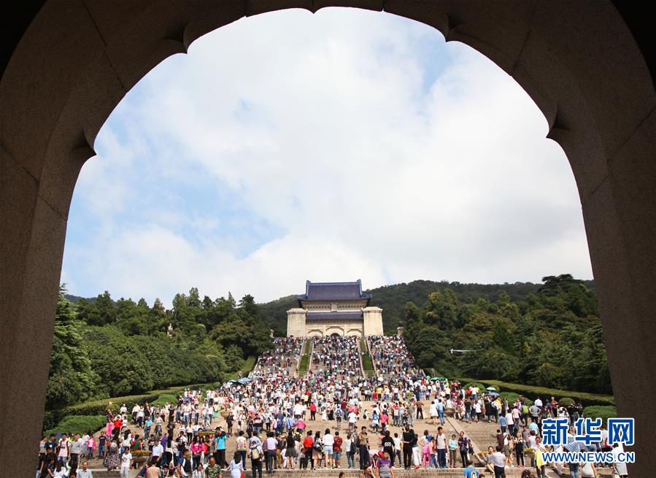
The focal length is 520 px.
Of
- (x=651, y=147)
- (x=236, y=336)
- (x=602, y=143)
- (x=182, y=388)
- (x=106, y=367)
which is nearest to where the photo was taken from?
(x=651, y=147)

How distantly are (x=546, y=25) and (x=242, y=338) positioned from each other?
54375 mm

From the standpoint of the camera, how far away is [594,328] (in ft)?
89.2

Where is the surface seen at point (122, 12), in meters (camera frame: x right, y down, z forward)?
(-1.75, -1.92, 4.39)

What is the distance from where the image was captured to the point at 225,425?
23.2 m

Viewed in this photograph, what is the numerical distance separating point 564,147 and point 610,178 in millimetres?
992

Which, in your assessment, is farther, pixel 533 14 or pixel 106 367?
pixel 106 367

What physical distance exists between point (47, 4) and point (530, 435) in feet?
54.1

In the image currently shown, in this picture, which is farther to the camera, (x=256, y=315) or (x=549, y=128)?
(x=256, y=315)

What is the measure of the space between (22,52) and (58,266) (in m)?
1.91

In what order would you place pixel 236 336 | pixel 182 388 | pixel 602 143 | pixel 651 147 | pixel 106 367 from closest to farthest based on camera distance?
pixel 651 147
pixel 602 143
pixel 106 367
pixel 182 388
pixel 236 336

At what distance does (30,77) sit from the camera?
3951mm

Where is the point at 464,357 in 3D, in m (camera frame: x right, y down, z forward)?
(11.73, 10.16, 44.44)

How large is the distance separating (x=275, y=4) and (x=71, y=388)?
2122cm

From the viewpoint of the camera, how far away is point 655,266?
380 centimetres

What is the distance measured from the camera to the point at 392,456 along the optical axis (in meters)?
14.2

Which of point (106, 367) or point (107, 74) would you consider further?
point (106, 367)

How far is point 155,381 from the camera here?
3481 centimetres

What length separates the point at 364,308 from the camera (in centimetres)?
7662

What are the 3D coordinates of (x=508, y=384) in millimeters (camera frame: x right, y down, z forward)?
(11277, 9095, 32219)

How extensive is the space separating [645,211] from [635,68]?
107cm

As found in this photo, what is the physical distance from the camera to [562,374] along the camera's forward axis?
2791cm

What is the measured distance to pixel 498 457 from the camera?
13.0 metres
